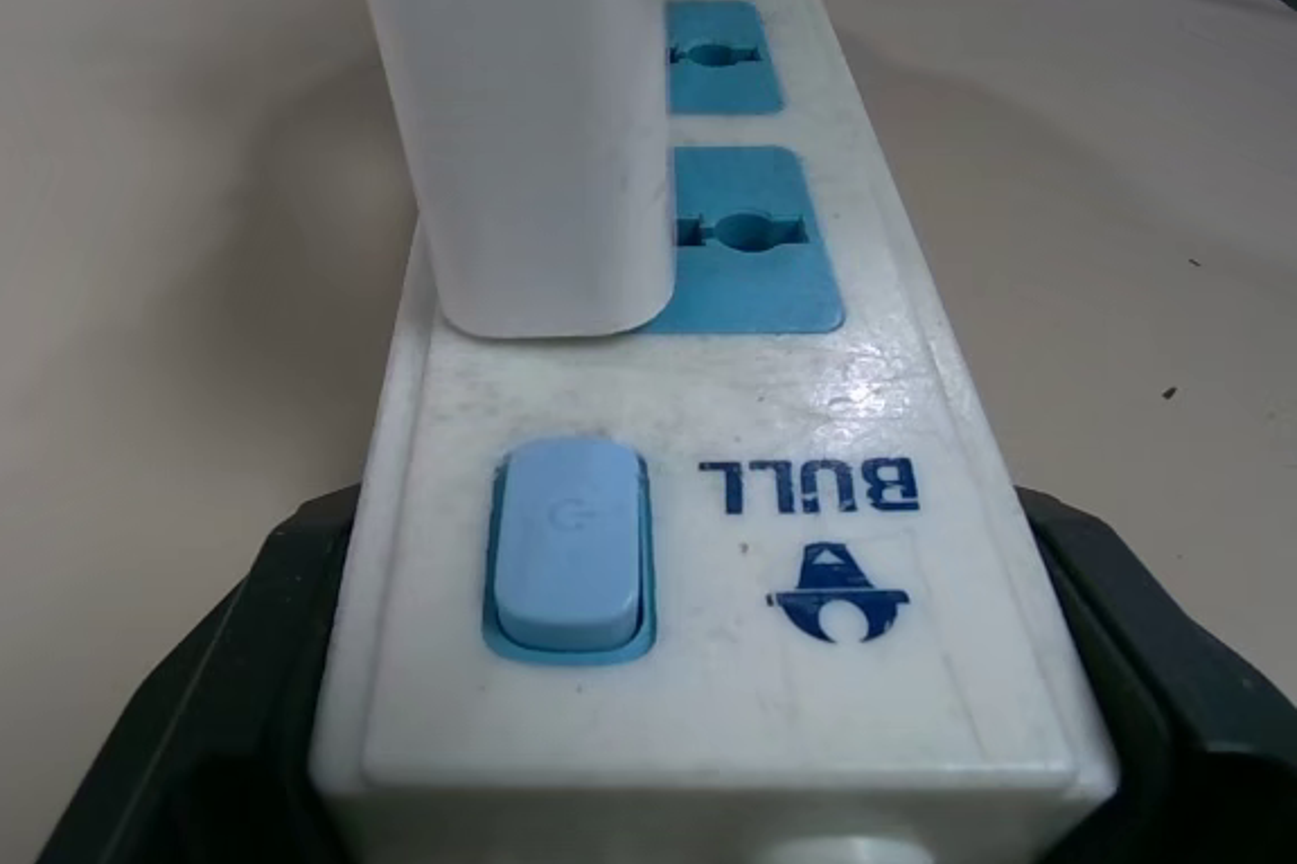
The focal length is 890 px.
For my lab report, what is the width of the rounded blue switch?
1.2 cm
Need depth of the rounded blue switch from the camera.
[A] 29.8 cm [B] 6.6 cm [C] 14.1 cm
[B] 6.6 cm
